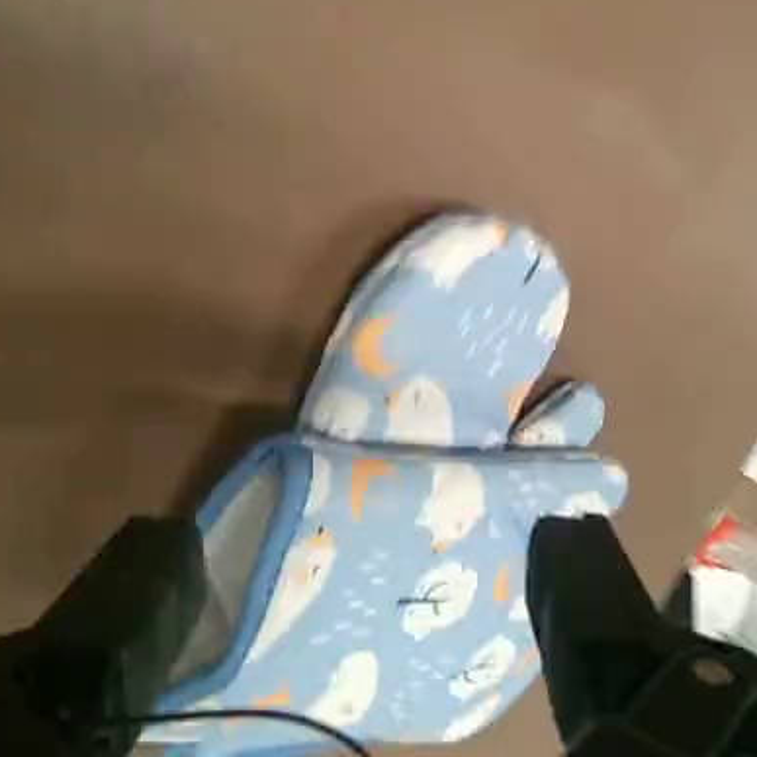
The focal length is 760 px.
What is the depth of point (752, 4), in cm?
34.0
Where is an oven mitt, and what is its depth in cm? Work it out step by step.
Position in the image: (382, 624)
Opposite edges: (307, 714), (541, 243)
Apparent span = √((541 − 307)² + (714 − 243)²) = 526 px
Real span ≈ 20.8 cm
Distance = focal length × real span / apparent span = 760 × 20.8 / 526 = 30.1 cm
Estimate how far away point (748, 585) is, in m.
2.28
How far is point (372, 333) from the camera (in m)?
0.27
